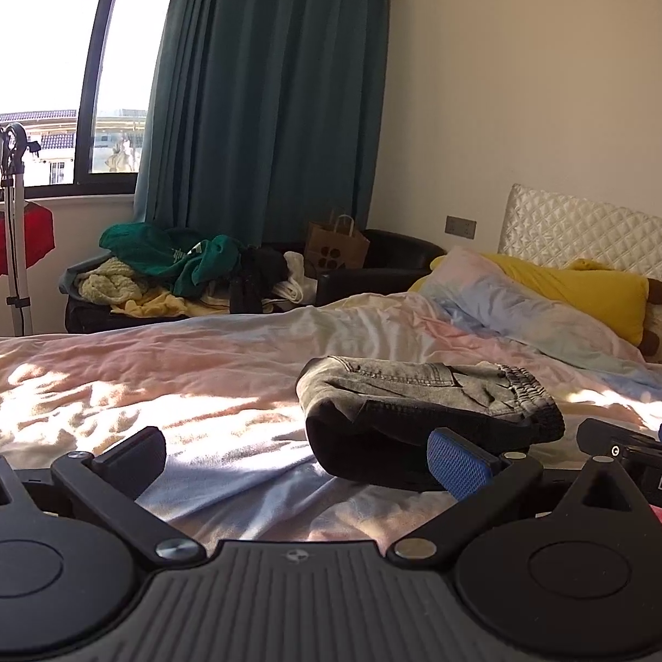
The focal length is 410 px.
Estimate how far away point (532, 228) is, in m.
1.324
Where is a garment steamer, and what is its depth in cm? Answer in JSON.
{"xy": [10, 144], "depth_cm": 92.9}
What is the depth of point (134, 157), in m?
1.756
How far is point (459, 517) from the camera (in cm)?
7.0
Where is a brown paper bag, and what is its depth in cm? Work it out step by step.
Position in the image: (334, 244)
Endpoints: (306, 246), (367, 239)
Size in pixels = √((367 − 306)² + (246 − 239)²) = 61 px
True size ≈ 29.9 cm
Depth = focal length × true size / size in pixels = 410 × 29.9 / 61 = 201.0 cm
